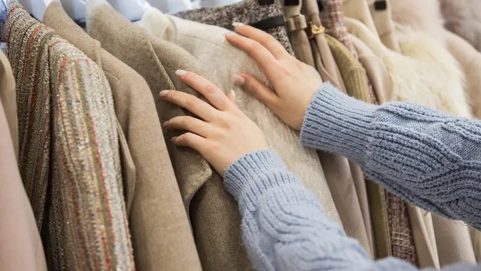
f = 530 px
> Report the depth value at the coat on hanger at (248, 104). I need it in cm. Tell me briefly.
The coat on hanger at (248, 104) lies at roughly 85.0cm from the camera.
